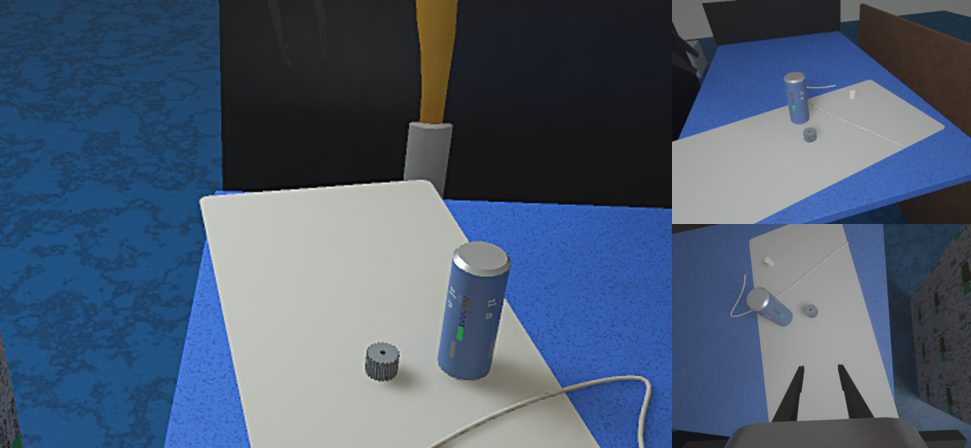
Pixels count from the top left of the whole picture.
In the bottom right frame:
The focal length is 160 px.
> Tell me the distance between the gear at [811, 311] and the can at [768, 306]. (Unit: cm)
11.8 centimeters
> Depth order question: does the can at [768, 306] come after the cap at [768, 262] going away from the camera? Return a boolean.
false
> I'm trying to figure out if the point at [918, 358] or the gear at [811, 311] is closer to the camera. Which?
the gear at [811, 311]
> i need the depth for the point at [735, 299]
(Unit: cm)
51.3 centimeters
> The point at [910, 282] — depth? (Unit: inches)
48.9 inches
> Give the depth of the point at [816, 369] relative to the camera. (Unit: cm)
41.0 centimeters
